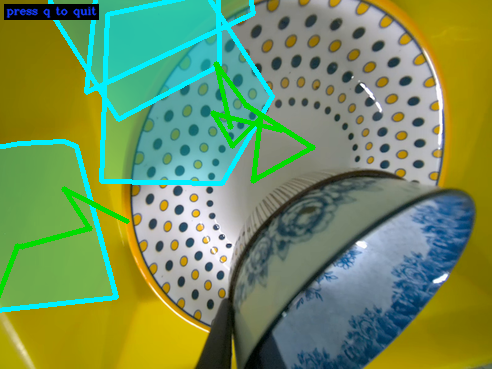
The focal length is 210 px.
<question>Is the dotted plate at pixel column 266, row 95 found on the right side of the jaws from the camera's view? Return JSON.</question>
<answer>{"value": true}</answer>
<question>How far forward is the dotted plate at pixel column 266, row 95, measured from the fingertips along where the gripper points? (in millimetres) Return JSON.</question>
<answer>{"value_mm": 72}</answer>
